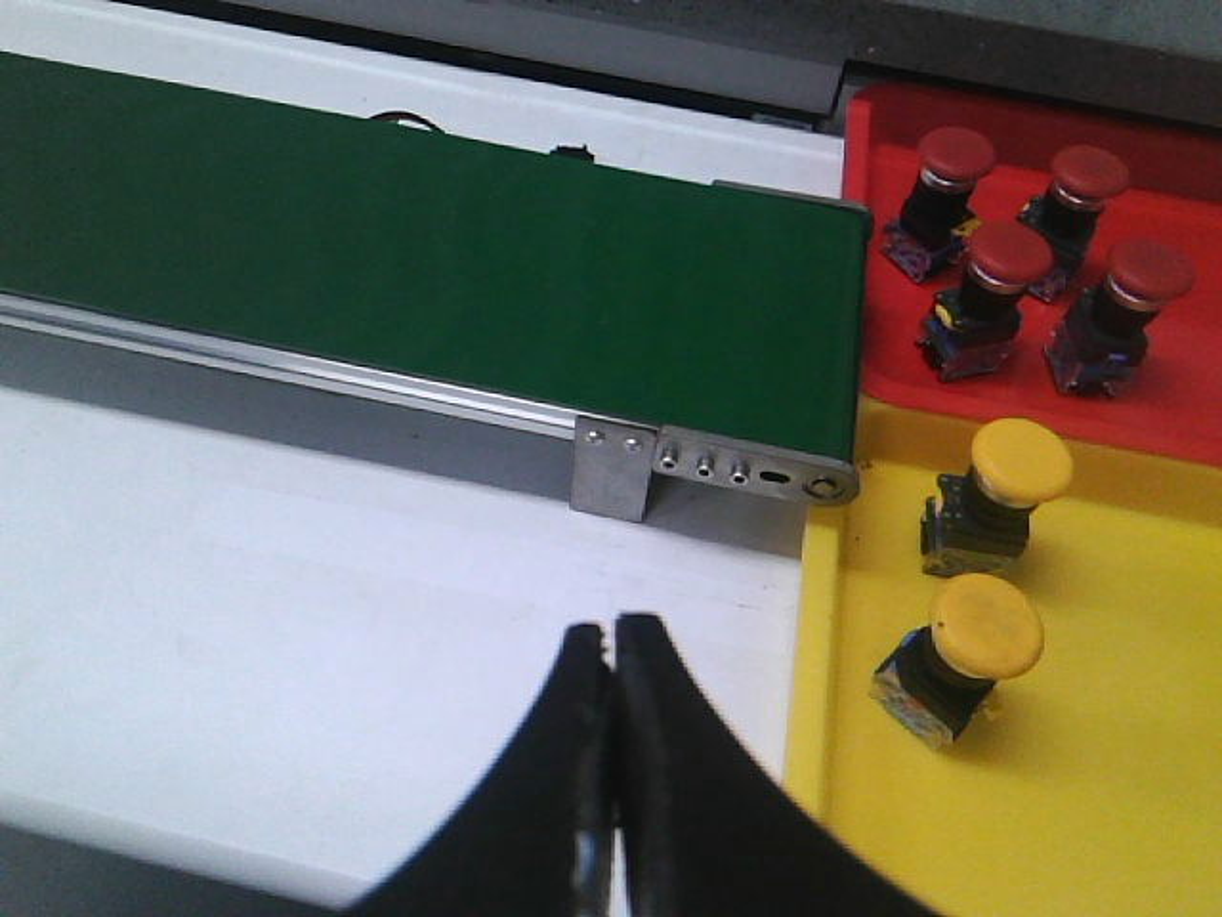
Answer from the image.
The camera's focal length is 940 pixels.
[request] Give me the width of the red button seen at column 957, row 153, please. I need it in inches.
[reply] 1.4 inches.
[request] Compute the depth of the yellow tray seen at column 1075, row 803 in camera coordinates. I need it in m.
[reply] 0.363 meters.
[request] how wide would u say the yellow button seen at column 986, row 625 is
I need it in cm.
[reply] 3.7 centimeters.
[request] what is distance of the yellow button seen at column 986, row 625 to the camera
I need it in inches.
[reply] 12.6 inches.
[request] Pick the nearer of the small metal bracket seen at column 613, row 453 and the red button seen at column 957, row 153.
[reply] The small metal bracket.
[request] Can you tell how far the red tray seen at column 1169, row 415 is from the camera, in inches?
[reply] 18.8 inches.
